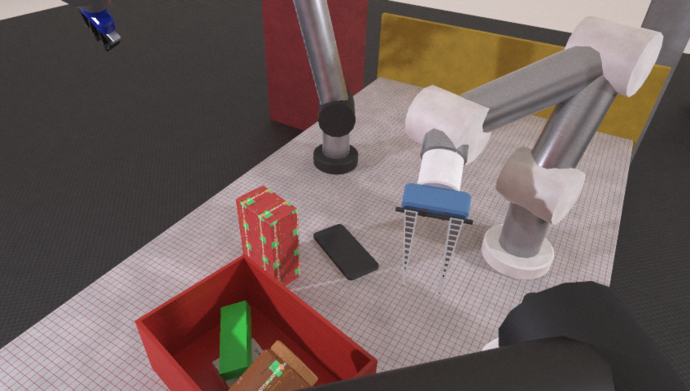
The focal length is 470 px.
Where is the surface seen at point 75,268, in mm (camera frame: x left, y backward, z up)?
(1025, -1771, -277)

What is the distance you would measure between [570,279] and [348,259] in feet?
1.488

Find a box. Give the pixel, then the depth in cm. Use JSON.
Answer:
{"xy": [270, 233], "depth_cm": 80.6}

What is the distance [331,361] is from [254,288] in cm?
19.3

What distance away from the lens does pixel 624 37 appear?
2.498ft

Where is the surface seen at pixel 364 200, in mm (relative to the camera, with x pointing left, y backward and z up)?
(-47, -1139, -13)

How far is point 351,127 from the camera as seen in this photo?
115.1 cm

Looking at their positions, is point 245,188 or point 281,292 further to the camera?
point 245,188

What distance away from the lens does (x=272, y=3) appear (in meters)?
2.353

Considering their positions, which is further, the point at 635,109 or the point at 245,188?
the point at 635,109

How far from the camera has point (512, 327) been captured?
352 millimetres

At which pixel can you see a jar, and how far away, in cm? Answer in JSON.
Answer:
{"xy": [276, 372], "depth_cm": 57.4}

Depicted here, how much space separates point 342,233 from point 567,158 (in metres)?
0.471

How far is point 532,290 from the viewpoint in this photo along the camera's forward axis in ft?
3.023

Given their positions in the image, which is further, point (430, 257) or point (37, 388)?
point (430, 257)

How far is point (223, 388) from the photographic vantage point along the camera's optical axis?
73.2 centimetres

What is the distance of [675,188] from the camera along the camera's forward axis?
233.3cm

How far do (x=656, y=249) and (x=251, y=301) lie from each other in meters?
1.846

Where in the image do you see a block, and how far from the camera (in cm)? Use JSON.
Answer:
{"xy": [235, 340], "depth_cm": 73.2}

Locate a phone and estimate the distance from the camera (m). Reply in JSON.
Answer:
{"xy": [346, 252], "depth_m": 0.980}

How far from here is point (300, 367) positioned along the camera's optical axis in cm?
58.2
